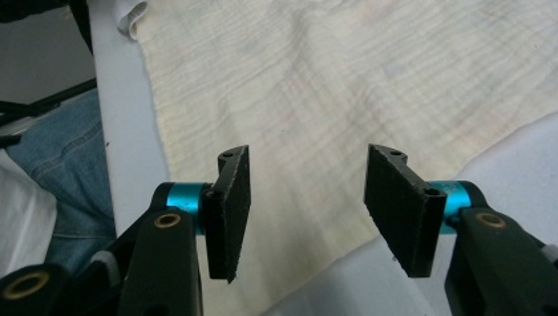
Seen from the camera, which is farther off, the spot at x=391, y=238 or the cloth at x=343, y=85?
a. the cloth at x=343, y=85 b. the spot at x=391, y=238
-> a
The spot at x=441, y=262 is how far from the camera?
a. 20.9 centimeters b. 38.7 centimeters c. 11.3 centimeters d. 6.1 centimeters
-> c
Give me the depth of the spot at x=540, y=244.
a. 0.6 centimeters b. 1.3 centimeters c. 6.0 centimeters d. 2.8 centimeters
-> c
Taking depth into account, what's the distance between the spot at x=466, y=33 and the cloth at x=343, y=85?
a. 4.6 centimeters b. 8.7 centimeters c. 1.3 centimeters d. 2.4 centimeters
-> b
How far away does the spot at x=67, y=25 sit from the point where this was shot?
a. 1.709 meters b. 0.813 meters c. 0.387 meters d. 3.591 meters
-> a
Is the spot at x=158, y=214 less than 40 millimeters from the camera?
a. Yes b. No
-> b
